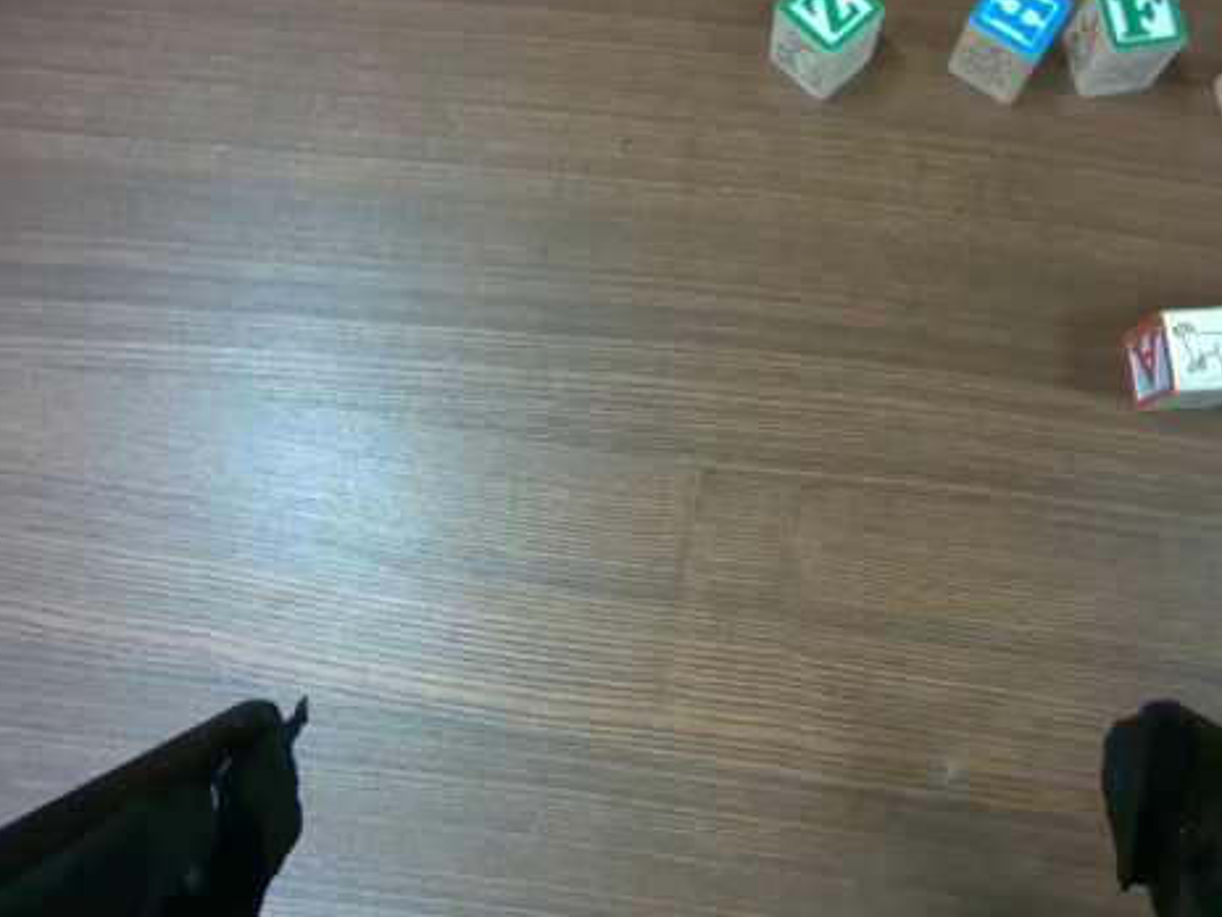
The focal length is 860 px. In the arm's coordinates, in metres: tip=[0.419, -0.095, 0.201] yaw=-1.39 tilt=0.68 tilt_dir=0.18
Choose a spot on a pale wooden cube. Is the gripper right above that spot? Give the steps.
Pale wooden cube: at (1194, 367)
Where the gripper would land: (713, 672)
Gap right in the picture ≈ 0.162 m
Gap up in the picture ≈ 0.103 m
Picture right, in the arm's axes = (cos(yaw), sin(yaw)) = (cos(-1.39), sin(-1.39)) = (0.180, -0.984)
Picture up, in the arm's axes = (-sin(yaw), cos(yaw)) = (0.984, 0.180)
Move = gap right * picture right + gap up * picture up = 0.162 * (0.180, -0.984) + 0.103 * (0.984, 0.180) = (0.131, -0.141) m
Goal = tip + move = (0.419, -0.095) + (0.131, -0.141) = (0.550, -0.236) m
Distance to move = sqrt(0.131^2 + (-0.141)^2) = 0.192 m
Lined up (within 0.02 m)? 0.192 >= 0.02, so no
